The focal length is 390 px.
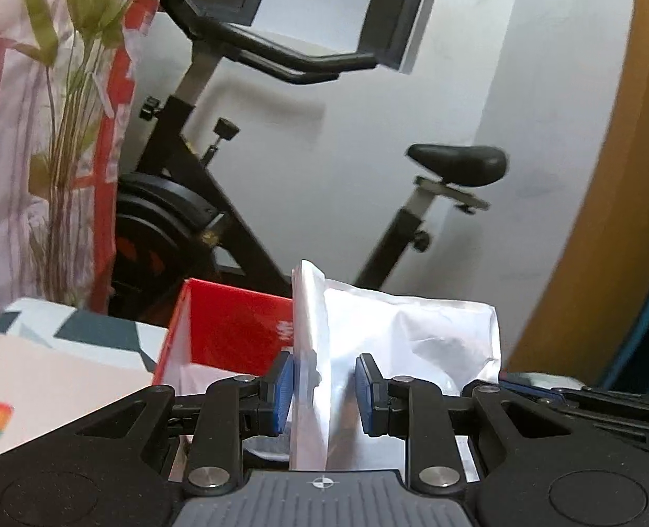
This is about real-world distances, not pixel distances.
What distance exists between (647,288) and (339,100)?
94.5cm

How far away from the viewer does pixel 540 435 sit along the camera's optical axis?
7.1cm

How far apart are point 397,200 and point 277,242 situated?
1.241ft

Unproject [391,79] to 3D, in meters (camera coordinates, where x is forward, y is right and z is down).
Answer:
(1.018, 0.191, -0.526)

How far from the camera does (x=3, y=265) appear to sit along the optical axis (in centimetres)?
34.6

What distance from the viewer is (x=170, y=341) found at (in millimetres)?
236

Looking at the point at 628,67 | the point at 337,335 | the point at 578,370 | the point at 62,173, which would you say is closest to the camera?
the point at 337,335

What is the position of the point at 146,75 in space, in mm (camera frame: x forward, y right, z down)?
(871, -469, -498)

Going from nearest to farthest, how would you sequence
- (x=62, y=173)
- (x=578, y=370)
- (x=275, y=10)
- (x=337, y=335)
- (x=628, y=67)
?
(x=337, y=335)
(x=62, y=173)
(x=628, y=67)
(x=578, y=370)
(x=275, y=10)

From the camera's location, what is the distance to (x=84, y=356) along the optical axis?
0.358 metres

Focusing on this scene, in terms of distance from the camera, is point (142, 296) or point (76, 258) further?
point (142, 296)

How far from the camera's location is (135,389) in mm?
345

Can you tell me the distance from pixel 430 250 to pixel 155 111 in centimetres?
91.6

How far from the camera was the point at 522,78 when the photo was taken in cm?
89.9

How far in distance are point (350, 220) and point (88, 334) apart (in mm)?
863

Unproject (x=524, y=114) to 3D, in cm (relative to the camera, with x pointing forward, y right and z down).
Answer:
(88.0, 52.4, -39.4)

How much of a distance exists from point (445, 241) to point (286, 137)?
57.5 centimetres

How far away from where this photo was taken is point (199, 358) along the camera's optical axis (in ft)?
1.179

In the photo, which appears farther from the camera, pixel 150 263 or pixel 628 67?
pixel 150 263

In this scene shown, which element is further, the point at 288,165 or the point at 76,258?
the point at 288,165

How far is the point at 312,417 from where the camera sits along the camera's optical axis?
131 mm

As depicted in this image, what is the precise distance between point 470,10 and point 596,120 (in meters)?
0.583

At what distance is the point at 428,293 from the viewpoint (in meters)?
1.217
